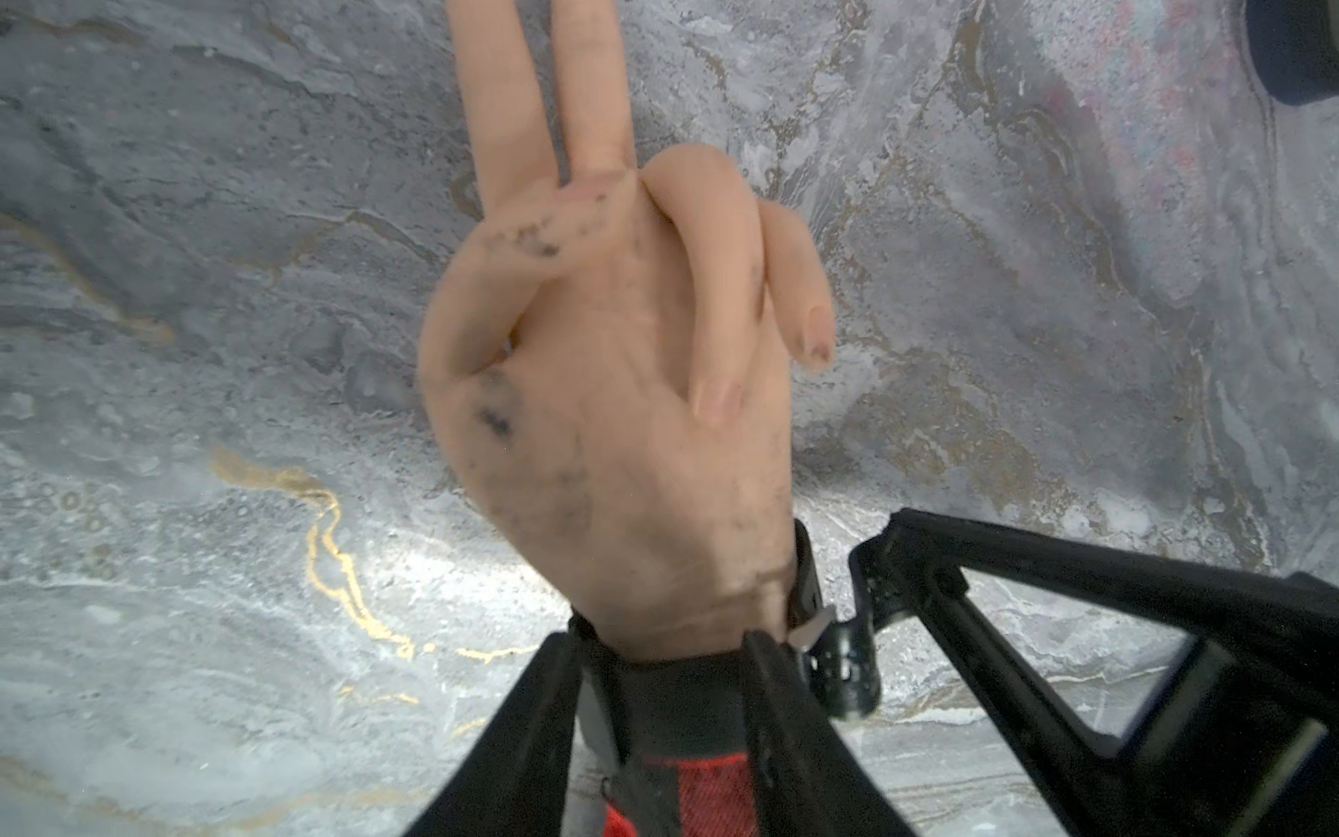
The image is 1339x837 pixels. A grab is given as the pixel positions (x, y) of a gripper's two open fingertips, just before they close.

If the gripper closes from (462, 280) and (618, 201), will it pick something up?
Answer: No

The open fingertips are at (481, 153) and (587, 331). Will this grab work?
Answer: Yes

